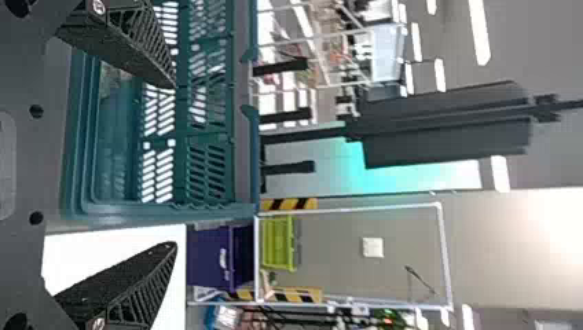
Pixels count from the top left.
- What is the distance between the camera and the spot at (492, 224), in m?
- About 1.825m.
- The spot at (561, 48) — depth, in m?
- About 2.493m.
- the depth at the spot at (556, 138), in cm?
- About 250.0cm.
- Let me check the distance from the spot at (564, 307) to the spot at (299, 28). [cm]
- About 501.0cm.
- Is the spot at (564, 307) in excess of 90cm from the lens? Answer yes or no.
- Yes.
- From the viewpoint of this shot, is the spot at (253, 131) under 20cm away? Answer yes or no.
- No.
